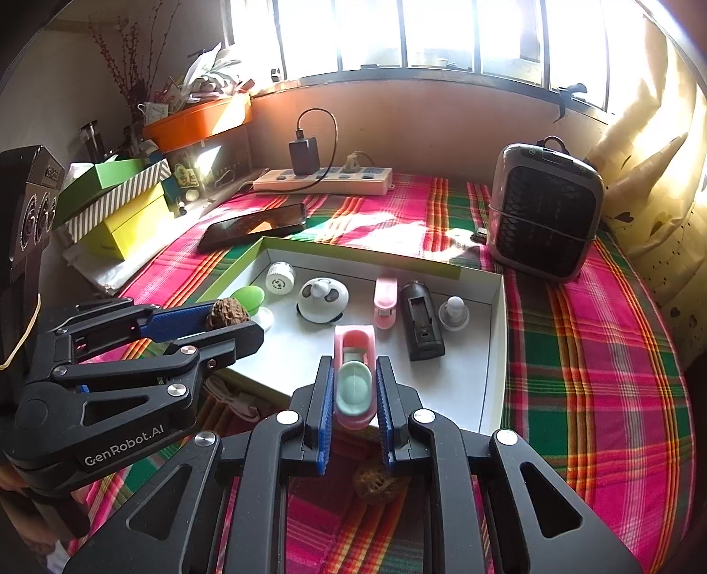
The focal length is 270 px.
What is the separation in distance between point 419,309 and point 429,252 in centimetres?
11.2

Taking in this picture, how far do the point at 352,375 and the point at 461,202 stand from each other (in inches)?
14.81

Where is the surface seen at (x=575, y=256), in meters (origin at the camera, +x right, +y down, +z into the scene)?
(0.218, -0.039, 0.198)

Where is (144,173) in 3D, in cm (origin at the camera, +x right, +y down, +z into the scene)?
(-36.0, -21.4, 33.6)

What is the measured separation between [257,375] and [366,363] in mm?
118

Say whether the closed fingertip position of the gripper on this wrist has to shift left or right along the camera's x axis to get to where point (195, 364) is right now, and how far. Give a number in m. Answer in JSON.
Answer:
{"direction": "left", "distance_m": 0.066}

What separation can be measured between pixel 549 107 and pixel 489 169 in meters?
0.19

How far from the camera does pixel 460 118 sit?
403 mm

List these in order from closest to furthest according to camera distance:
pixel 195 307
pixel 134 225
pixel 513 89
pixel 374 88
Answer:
pixel 195 307 < pixel 513 89 < pixel 134 225 < pixel 374 88

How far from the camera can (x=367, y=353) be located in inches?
4.54

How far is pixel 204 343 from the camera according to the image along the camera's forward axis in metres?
0.11

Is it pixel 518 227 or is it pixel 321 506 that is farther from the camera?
pixel 518 227

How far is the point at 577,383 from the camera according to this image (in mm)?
157

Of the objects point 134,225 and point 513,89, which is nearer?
point 513,89

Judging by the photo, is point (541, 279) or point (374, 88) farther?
point (374, 88)

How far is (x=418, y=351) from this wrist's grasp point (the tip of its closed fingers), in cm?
7.3

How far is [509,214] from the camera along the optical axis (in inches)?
8.81

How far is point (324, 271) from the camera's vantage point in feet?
0.90

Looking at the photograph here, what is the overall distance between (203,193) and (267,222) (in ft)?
0.98

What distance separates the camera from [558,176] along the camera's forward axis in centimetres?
17.3

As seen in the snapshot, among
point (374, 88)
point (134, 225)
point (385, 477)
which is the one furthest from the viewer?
point (374, 88)

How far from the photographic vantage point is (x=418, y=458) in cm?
6.6

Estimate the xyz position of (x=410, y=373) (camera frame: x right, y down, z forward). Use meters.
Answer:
(0.042, 0.056, 0.187)

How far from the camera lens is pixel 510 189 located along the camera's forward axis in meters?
0.21

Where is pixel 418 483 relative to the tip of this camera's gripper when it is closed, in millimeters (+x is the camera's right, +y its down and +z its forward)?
(39, 76, 3)

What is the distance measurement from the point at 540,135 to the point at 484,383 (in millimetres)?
476

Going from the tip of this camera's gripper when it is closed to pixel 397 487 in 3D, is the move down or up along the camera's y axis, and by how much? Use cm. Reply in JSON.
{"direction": "down", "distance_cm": 6.6}
